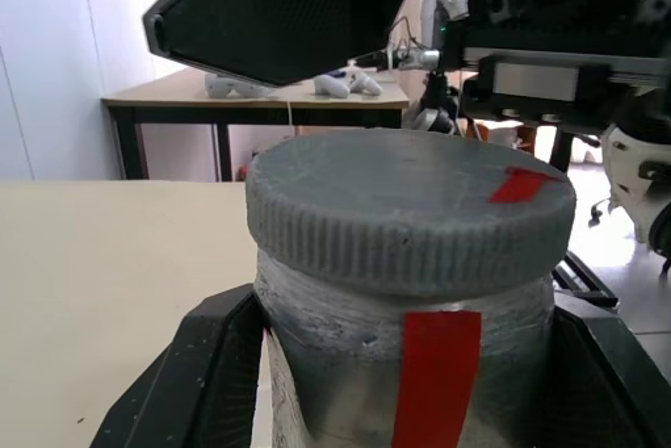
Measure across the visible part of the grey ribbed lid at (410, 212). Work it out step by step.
True span ≈ 4.4 cm
Endpoints: (248, 209), (572, 215)
Apparent span = √((572 - 248)² + (215 - 209)²) = 324 px
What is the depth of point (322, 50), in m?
0.113
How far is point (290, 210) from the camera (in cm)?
6.6
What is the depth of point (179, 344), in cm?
7.5
